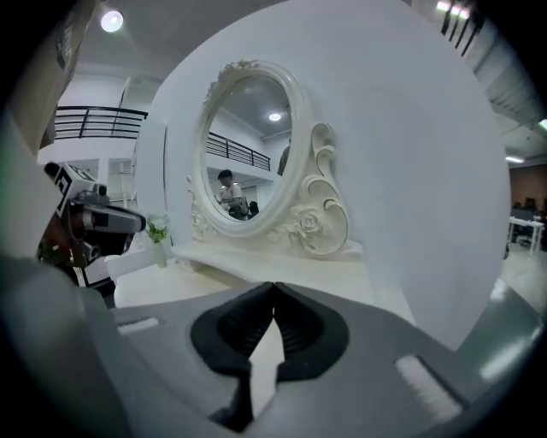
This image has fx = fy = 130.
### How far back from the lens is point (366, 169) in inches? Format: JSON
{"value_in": 9.4}

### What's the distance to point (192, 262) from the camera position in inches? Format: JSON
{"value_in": 17.5}

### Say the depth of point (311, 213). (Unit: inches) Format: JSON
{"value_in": 11.5}

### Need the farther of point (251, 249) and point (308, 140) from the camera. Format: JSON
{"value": "point (251, 249)"}

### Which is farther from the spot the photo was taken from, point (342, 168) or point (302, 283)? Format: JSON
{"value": "point (342, 168)"}

